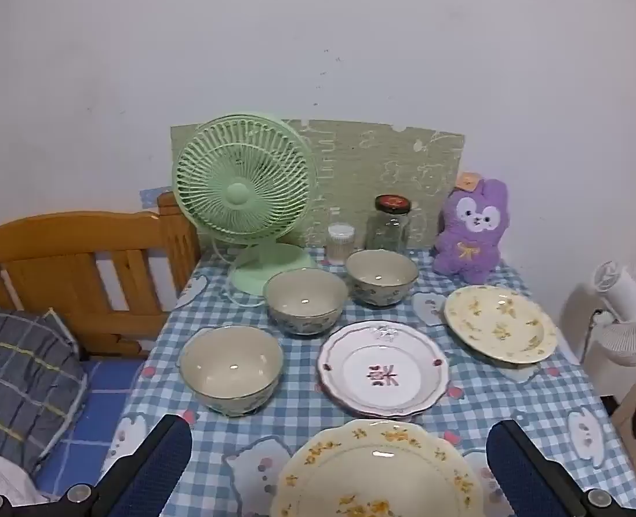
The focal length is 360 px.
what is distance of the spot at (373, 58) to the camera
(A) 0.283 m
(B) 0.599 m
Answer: B
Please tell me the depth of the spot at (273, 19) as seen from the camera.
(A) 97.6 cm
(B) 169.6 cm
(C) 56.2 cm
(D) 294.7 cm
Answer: C
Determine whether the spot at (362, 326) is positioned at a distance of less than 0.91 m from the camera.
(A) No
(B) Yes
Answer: B
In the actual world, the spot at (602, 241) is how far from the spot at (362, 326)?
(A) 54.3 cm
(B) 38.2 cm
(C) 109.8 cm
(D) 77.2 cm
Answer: D
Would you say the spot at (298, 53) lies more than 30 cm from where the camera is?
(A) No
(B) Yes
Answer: B
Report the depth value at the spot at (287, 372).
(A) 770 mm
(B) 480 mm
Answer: B
